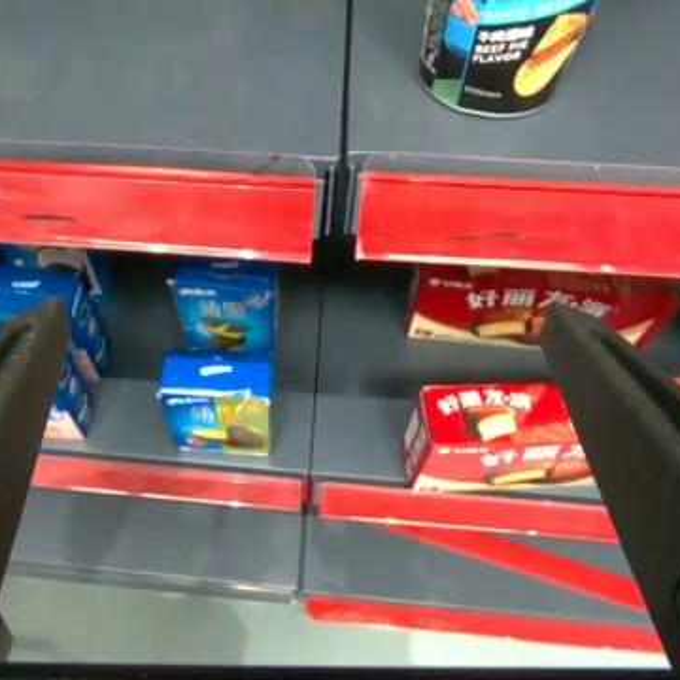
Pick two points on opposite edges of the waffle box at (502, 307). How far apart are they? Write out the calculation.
Physical size ≈ 25.7 cm
Edge pixels: (411, 302), (669, 317)
Size in the image = √((669 − 411)² + (317 − 302)²) = 258 px
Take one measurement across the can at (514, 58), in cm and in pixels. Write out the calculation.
Physical size ≈ 6.3 cm
Edge pixels: (422, 58), (569, 58)
Size in the image = 569 − 422 = 147 px
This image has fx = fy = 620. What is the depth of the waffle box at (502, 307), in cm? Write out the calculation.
Distance from the camera = focal length × physical size / size in the image = 620 × 25.7 / 258 = 61.8 cm
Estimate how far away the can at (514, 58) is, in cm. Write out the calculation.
Distance from the camera = focal length × physical size / size in the image = 620 × 6.3 / 147 = 26.6 cm
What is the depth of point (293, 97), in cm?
30.0
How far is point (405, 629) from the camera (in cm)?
105.5
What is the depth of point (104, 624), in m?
1.063
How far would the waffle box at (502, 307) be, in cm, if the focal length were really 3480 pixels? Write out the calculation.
Distance from the camera = focal length × physical size / size in the image = 3480 × 25.7 / 258 = 346.7 cm
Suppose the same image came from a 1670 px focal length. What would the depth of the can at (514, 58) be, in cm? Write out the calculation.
Distance from the camera = focal length × physical size / size in the image = 1670 × 6.3 / 147 = 71.6 cm
